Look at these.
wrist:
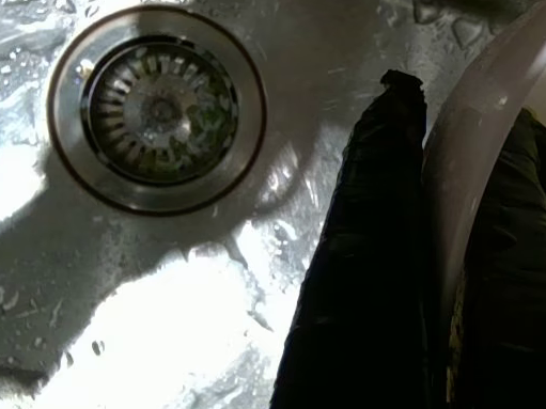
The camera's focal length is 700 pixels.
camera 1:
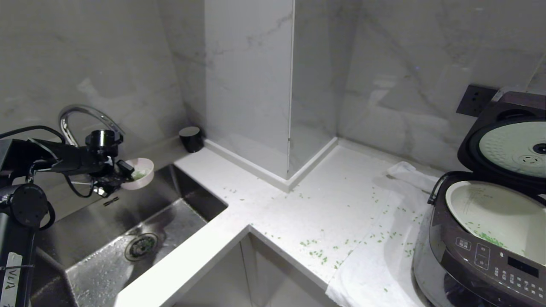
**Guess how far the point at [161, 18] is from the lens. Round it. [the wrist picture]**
42 cm, roughly.

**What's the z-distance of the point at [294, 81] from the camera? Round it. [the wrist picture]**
It's about 43 cm away.

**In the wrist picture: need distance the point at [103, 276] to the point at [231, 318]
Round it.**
It comes to 8 cm.

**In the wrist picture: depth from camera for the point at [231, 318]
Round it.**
44 cm or so.

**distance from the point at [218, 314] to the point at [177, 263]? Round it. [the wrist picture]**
It's about 4 cm.

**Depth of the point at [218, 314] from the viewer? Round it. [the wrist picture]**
It's roughly 44 cm from the lens.

